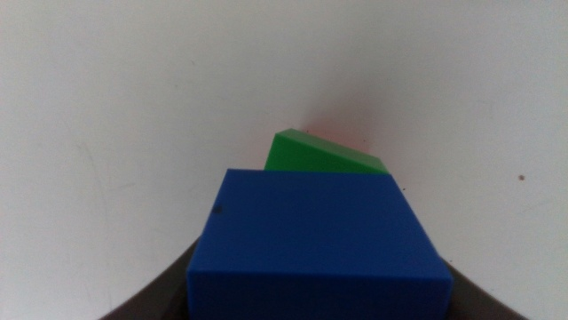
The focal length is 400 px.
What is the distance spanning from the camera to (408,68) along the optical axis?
238 millimetres

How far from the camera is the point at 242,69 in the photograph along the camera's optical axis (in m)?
0.243

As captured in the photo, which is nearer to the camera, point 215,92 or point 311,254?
point 311,254

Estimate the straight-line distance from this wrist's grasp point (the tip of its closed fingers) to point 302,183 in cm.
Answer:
2.7

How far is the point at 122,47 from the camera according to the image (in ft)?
0.806

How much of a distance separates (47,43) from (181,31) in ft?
0.277

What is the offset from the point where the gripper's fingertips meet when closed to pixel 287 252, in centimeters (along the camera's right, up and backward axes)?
(-0.6, 1.0, 2.6)

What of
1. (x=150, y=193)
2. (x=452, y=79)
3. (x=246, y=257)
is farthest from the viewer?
(x=150, y=193)

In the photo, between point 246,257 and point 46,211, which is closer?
point 246,257

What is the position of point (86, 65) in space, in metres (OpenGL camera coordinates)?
(-0.122, 0.058, -0.249)

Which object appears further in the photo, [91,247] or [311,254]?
[91,247]

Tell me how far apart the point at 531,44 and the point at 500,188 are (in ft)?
0.275

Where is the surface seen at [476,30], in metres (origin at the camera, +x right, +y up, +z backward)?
(0.110, 0.074, -0.231)

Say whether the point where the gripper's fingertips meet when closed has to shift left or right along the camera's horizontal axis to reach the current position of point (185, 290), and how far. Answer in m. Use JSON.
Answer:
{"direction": "left", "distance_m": 0.028}

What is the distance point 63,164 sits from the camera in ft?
0.851

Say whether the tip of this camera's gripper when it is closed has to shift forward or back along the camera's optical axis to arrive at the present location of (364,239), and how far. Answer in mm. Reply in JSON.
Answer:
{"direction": "back", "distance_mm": 18}

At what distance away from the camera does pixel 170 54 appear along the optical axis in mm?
245

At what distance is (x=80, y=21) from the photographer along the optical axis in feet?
0.805

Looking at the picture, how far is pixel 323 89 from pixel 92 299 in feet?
0.676

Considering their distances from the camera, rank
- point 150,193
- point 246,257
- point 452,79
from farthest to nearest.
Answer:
point 150,193 > point 452,79 > point 246,257

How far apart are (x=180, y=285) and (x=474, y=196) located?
208mm

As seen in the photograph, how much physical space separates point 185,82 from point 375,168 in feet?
0.443

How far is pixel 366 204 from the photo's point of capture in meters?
0.119

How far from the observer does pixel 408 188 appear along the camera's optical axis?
0.247m

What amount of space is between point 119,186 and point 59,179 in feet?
0.132

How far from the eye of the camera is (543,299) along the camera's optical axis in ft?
0.810

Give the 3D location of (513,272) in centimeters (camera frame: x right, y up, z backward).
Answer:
(14.1, -6.9, -24.7)
